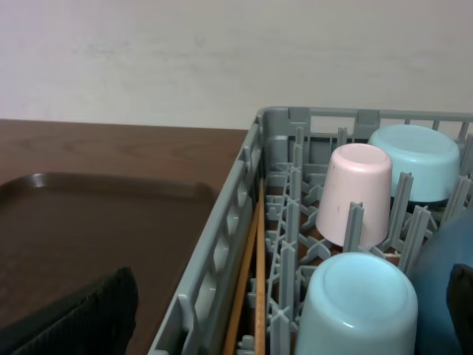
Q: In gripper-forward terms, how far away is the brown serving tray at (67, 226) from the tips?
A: About 240 mm
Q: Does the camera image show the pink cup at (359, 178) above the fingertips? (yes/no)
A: Yes
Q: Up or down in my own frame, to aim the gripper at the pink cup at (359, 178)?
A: Down
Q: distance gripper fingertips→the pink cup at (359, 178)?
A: About 203 mm
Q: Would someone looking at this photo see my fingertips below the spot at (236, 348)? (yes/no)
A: No
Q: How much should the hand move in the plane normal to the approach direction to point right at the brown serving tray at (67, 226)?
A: Left 256 mm / down 137 mm
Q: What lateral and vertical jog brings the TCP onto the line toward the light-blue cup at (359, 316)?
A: Right 36 mm / down 54 mm
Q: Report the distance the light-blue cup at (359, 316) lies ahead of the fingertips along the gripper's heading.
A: About 40 mm
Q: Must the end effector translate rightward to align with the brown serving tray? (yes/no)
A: No
